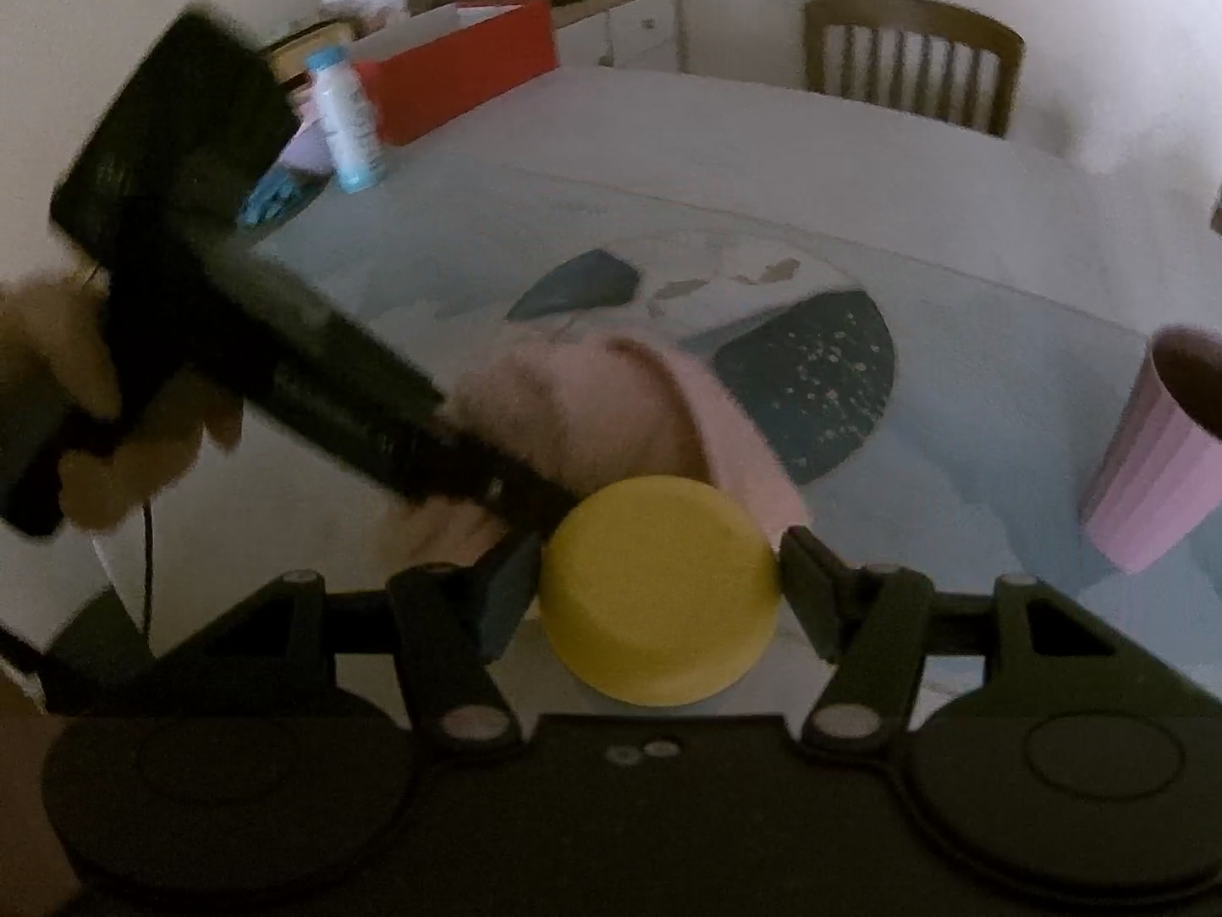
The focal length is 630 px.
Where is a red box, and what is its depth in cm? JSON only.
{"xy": [444, 78], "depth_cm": 65.5}
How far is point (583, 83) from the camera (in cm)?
74.7
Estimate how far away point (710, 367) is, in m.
0.360
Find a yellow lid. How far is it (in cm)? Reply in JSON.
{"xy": [660, 582], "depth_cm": 12.5}
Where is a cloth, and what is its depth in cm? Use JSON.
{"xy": [599, 410], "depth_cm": 19.5}
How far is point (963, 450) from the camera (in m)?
0.307
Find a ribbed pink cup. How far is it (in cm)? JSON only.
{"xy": [1196, 437], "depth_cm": 17.7}
